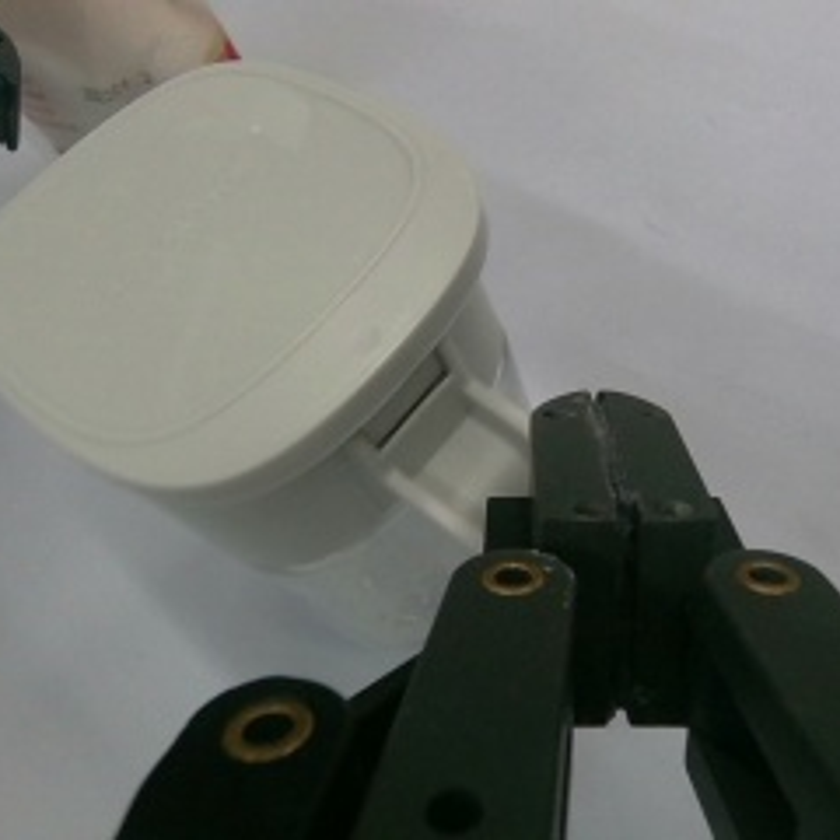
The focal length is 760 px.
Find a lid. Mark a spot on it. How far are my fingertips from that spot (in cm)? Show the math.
Where the fingertips would meet: at (594, 464), depth: about 11.2 cm
Lid: at (208, 292), depth: about 11.6 cm
Ahead = object depth - fingertip depth = 11.6 - 11.2 = 0.4 cm
Right of the fingertips: about -5.9 cm
Down from the fingertips: about -2.6 cm
Straight-line distance = sqrt(ahead^2 + right^2 + down^2) = sqrt(0.4^2 + (-5.9)^2 + (-2.6)^2) = 6.5 cm
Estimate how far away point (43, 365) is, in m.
0.115
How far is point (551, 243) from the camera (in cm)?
25.8
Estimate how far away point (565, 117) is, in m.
0.289
